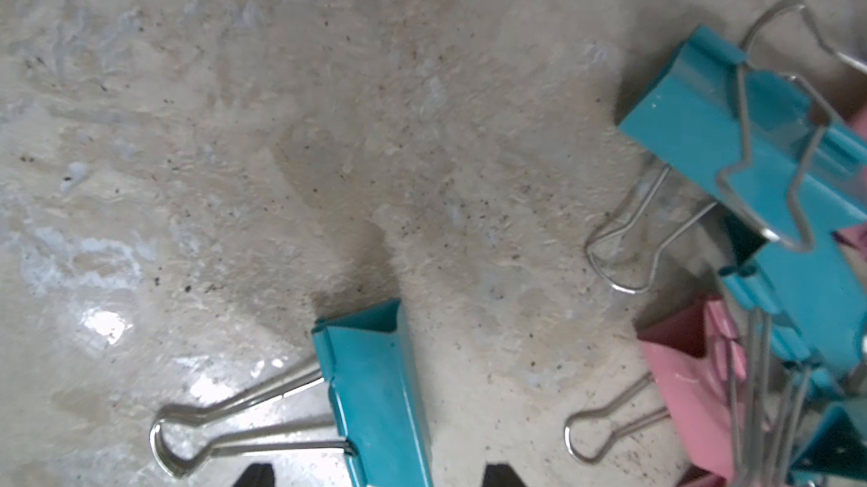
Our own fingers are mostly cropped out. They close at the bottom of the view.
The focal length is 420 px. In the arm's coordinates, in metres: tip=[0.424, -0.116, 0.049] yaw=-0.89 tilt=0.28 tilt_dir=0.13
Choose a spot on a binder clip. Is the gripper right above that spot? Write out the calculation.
Binder clip: pixel (362, 343)
Spot straight below the gripper: (371, 424)
Gap right in the image ≈ -0.002 m
Gap up in the image ≈ 0.023 m
Image right, in the arm's axes = (cos(yaw), sin(yaw)) = (cos(-0.89), sin(-0.89)) = (0.629, -0.777)
Image up, in the arm's axes = (-sin(yaw), cos(yaw)) = (0.777, 0.629)
Move = gap right · image right + gap up · image up = -0.002 · (0.629, -0.777) + 0.023 · (0.777, 0.629) = (0.017, 0.016) m
Goal = tip + move = (0.424, -0.116) + (0.017, 0.016) = (0.441, -0.100) m
Length of the move = √(0.017² + 0.016²) = 0.023 m
Lined up (within 0.02 m)? 0.023 ≥ 0.02, so no
